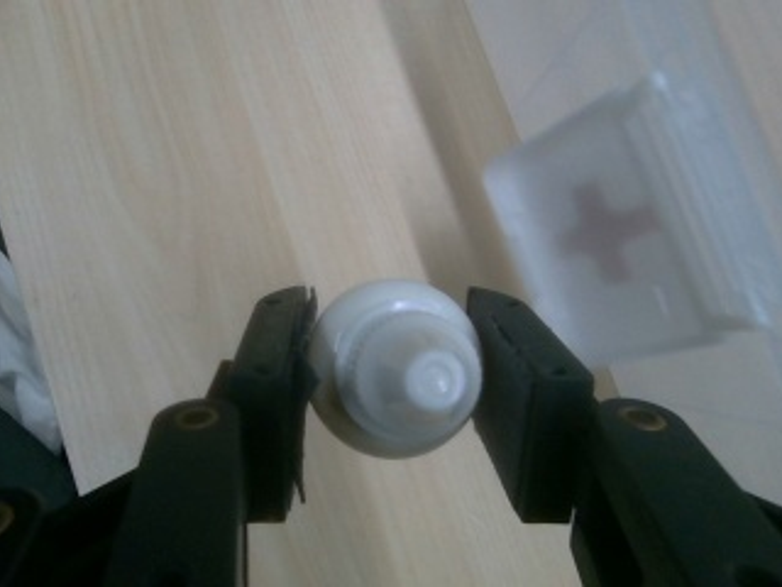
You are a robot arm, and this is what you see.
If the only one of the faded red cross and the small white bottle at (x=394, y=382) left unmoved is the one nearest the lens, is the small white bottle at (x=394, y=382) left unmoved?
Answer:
Yes.
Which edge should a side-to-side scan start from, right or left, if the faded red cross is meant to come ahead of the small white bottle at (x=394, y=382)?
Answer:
Right.
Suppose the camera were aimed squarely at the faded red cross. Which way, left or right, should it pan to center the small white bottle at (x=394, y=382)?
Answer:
Left.
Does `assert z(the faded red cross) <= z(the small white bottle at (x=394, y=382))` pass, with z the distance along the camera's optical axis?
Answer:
No.
